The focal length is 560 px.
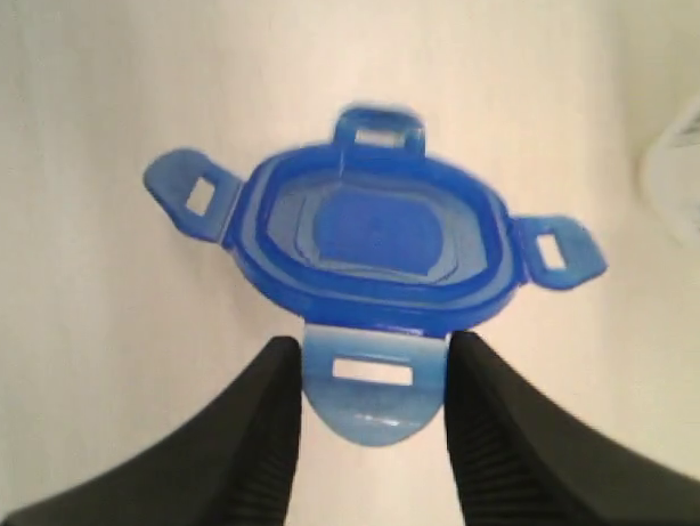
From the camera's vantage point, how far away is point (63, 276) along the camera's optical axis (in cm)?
20.6

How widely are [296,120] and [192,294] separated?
76 mm

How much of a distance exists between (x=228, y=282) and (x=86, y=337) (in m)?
0.06

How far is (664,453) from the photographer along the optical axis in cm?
25.2

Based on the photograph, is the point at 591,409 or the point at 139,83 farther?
the point at 591,409

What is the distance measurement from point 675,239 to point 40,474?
0.27m

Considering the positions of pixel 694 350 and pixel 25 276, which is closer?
pixel 25 276

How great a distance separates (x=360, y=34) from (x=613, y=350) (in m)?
0.17

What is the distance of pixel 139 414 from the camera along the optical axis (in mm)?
215

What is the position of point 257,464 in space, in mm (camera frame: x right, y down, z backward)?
(-11, 24, -69)

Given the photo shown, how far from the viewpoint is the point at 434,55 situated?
0.21 m

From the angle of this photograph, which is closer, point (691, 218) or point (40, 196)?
point (40, 196)

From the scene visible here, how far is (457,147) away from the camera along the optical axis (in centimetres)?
21.9

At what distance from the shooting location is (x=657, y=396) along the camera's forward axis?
0.25 meters

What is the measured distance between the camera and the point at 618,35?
0.22 metres

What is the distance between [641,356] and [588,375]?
0.081 feet

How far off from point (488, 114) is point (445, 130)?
0.02 metres

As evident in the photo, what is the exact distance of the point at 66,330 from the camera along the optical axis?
208 mm

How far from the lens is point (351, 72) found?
0.688 feet

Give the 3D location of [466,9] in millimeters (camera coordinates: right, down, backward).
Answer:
(44, -96, -212)

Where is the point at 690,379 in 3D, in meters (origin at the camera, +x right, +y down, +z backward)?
(0.148, 0.051, -0.248)
